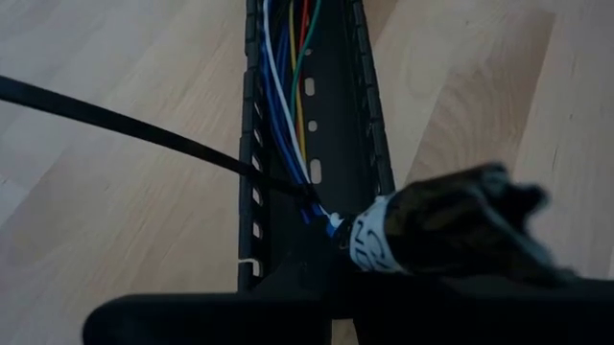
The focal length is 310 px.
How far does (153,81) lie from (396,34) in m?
0.14

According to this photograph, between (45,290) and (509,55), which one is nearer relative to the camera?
(45,290)

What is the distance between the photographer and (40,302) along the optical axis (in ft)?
0.45

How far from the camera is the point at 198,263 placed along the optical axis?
0.453 feet

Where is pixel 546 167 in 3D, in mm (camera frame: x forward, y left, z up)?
(140, -108, 4)

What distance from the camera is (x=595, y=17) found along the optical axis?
0.17 metres

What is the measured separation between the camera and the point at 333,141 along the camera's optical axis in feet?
0.49

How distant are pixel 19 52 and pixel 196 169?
0.15 meters

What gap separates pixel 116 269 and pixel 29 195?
0.07 metres

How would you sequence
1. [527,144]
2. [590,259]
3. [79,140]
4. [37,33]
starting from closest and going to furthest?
[590,259] → [527,144] → [79,140] → [37,33]

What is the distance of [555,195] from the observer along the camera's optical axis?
135 mm

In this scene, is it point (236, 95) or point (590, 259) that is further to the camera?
point (236, 95)

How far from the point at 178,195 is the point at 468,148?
0.463 feet

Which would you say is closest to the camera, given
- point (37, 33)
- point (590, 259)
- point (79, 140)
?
point (590, 259)

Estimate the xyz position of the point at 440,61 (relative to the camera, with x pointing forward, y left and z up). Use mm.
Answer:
(166, -71, 61)

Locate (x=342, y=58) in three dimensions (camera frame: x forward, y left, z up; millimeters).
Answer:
(165, -18, 62)

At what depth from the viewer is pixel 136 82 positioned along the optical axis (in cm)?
17.9

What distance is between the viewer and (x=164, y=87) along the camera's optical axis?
0.18 meters

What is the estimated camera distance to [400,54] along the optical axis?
0.17 m

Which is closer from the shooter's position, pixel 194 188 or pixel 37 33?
pixel 194 188

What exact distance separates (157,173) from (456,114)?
0.15 m

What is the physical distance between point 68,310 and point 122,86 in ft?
0.39

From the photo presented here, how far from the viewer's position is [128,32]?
195mm
